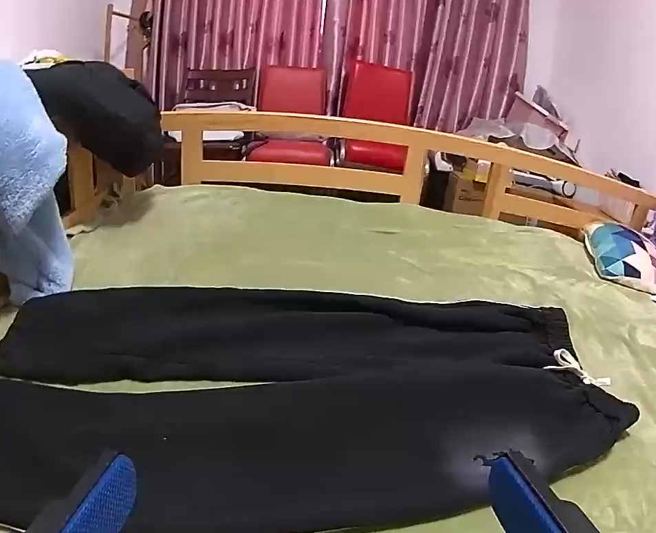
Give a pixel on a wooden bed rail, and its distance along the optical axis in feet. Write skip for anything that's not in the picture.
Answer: (389, 137), 3.8 ft
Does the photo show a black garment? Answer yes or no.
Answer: yes
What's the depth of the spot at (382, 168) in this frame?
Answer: 6.6 ft
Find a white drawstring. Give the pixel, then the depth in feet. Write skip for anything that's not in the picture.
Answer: (576, 369), 2.0 ft
